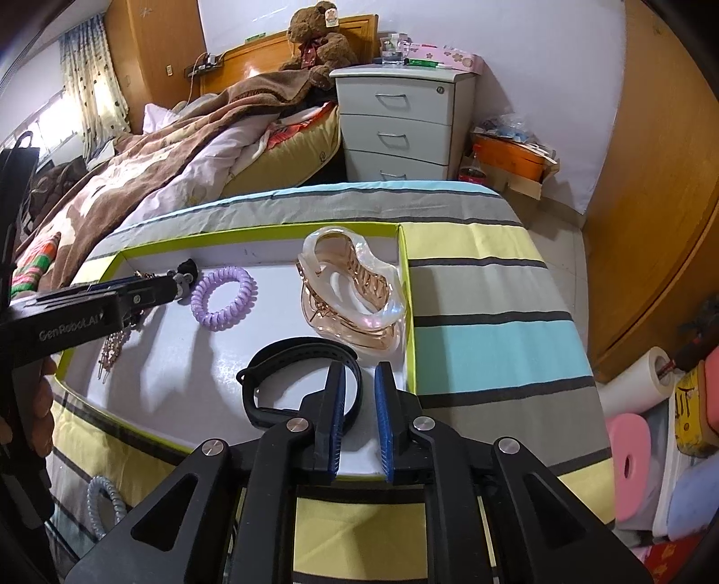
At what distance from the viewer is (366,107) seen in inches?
28.40

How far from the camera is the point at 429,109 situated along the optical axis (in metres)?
0.642

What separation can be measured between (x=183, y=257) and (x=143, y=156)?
1.228 meters

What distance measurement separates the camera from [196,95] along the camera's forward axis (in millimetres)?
1340

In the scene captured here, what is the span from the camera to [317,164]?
84.5 centimetres

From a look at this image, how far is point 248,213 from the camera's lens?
0.850ft

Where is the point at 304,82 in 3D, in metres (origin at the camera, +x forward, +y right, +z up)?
(0.781, -0.198, 0.821)

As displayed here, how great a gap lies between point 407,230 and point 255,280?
5.05 inches

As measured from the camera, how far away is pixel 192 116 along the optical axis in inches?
34.73

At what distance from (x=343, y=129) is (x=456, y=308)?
0.892m

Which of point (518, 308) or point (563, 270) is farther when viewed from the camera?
point (563, 270)

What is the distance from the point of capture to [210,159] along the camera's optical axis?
1.739 ft

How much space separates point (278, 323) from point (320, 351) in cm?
4.0

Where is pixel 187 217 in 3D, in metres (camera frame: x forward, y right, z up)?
(0.275, -0.204, 0.101)

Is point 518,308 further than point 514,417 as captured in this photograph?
Yes

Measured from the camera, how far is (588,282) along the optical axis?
75.8 cm

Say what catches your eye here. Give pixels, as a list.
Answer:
- pale blue spiral tie [104,499]
- black band [297,355]

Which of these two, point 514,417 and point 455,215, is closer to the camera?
point 514,417
